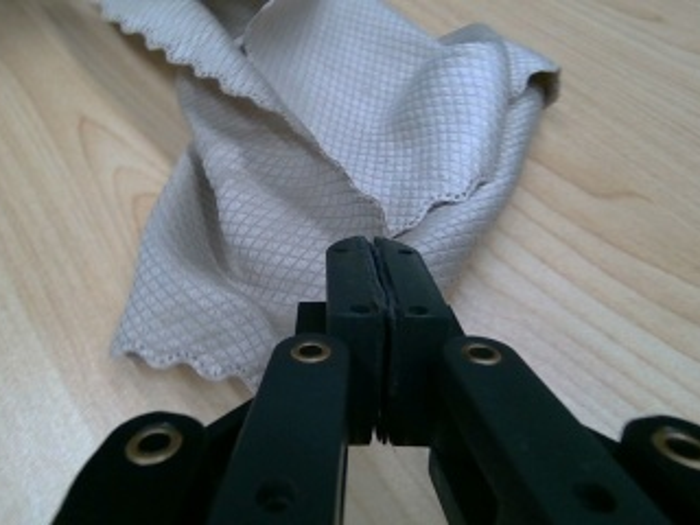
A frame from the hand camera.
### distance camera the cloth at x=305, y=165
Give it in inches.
5.4 in

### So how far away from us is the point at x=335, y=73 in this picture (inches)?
6.8 in

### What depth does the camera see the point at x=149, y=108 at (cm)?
17.6 cm

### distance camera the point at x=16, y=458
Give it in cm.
11.3 cm

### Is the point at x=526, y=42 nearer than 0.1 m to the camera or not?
No

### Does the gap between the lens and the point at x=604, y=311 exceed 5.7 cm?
Yes

